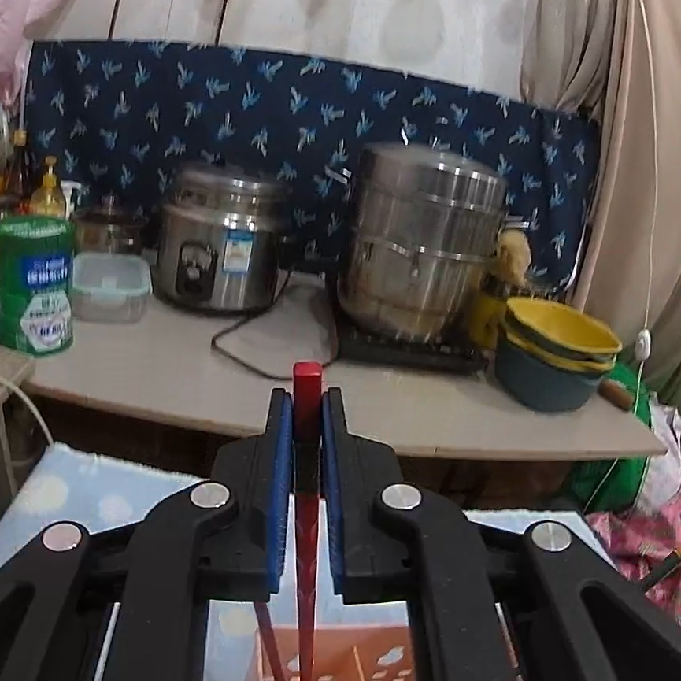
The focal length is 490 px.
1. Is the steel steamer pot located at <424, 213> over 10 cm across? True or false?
True
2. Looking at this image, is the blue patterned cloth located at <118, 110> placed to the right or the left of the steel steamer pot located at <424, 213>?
left
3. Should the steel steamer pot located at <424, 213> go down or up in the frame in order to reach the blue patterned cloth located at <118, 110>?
up
